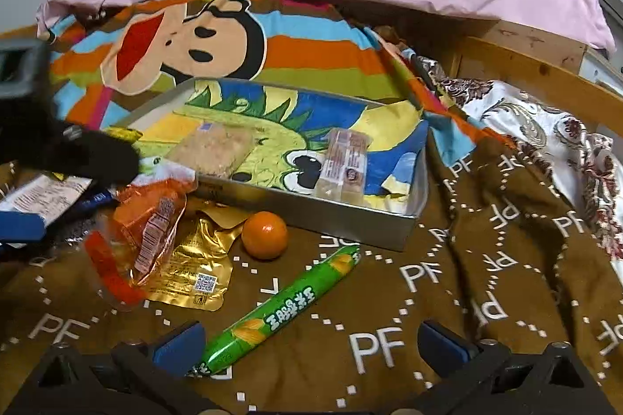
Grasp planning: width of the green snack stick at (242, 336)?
0.7 inches
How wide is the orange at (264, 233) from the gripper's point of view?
1.3 inches
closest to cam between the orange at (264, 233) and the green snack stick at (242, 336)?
the green snack stick
